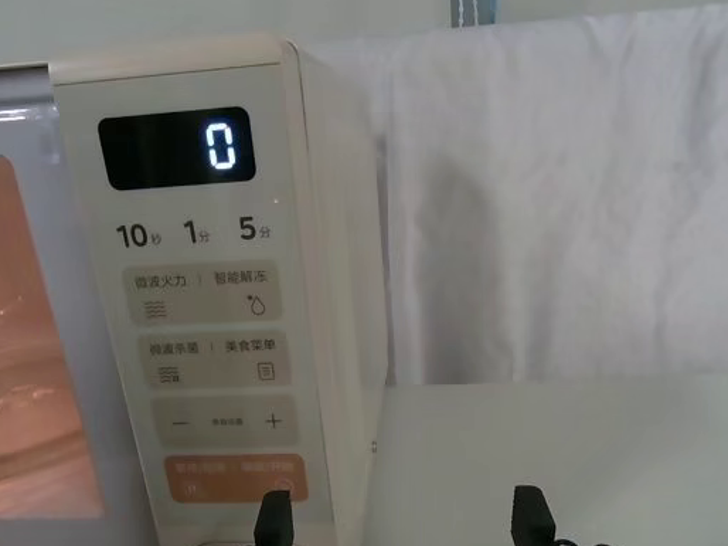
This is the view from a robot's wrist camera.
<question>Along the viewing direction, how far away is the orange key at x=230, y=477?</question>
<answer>228 mm</answer>
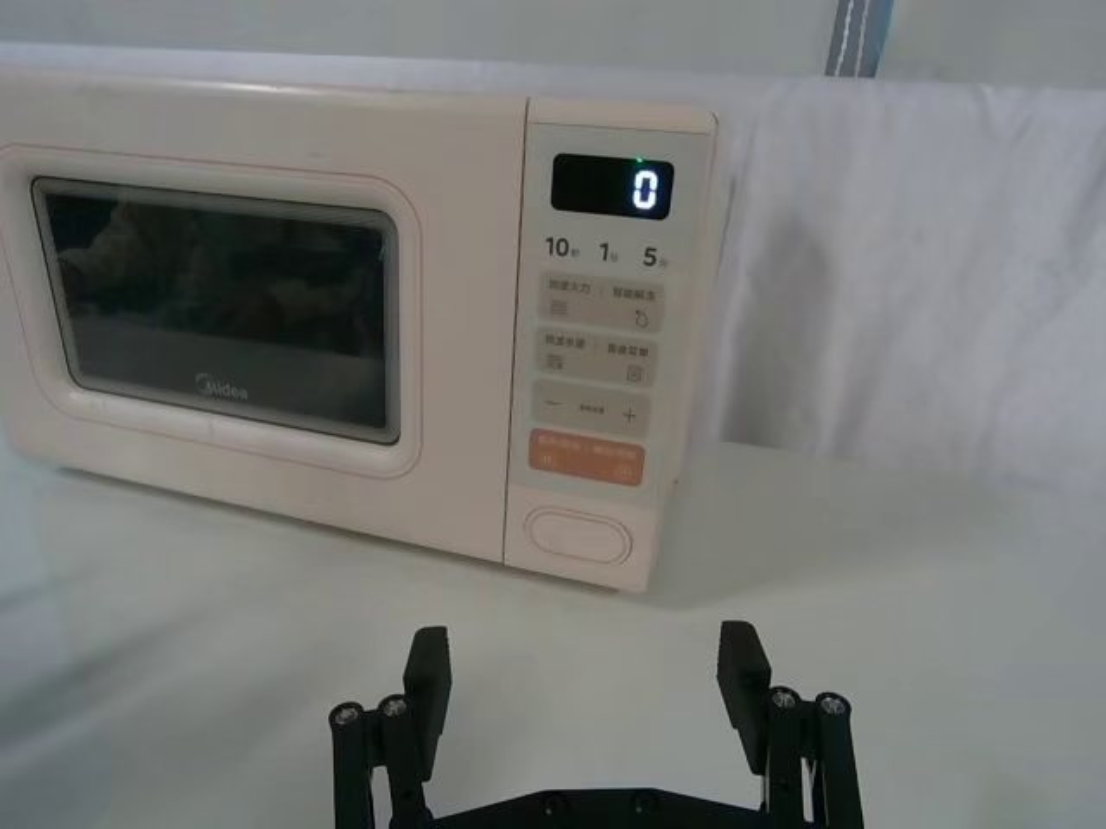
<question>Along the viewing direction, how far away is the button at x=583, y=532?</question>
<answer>357 mm</answer>
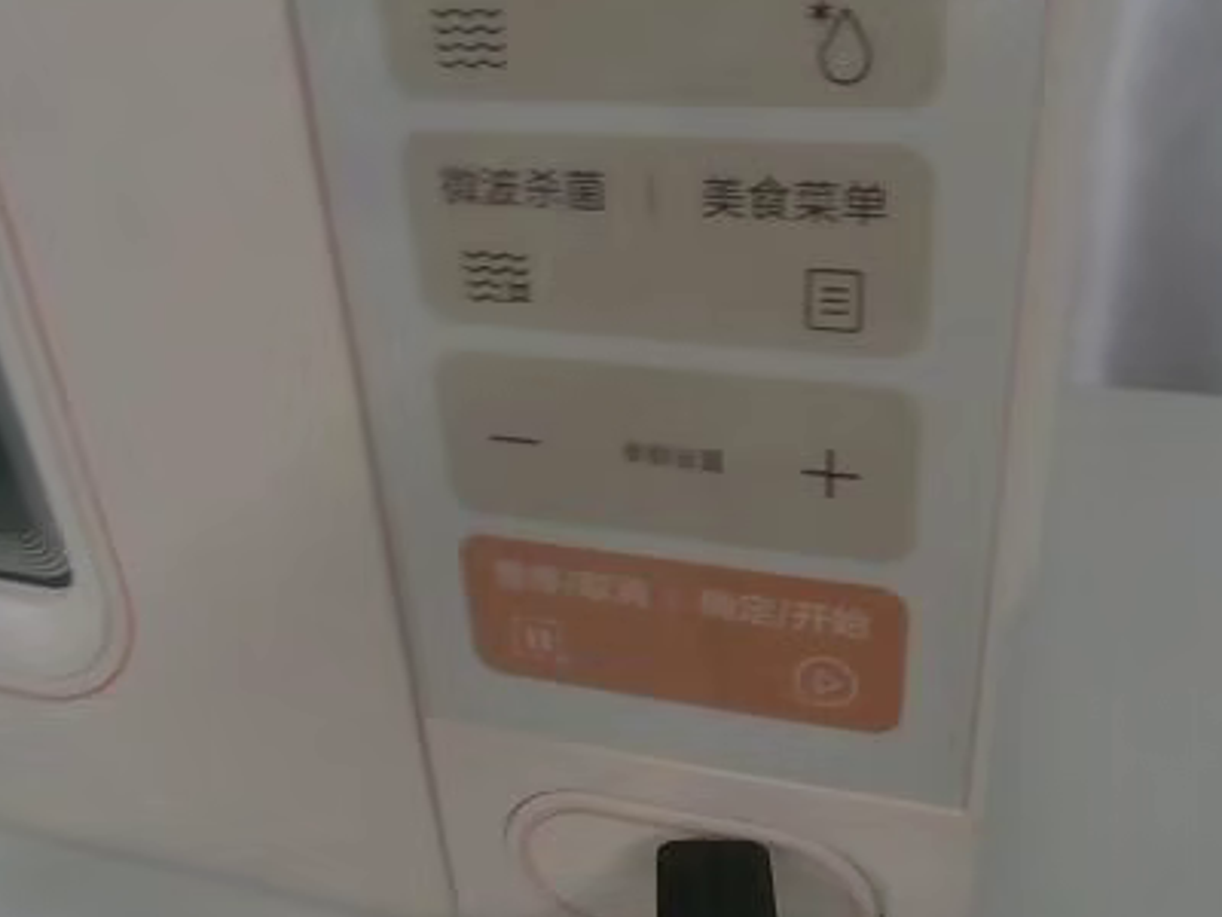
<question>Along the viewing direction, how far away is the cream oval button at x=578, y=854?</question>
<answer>182 mm</answer>
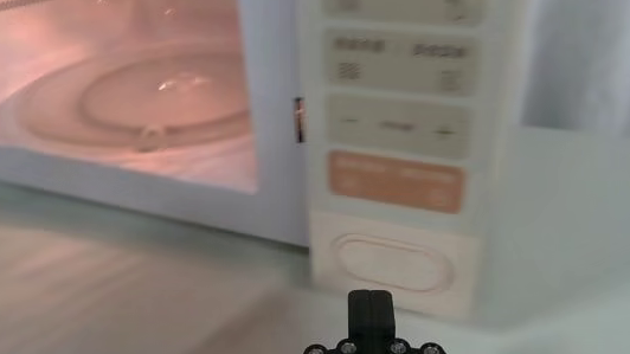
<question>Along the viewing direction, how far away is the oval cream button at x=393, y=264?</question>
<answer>219 mm</answer>
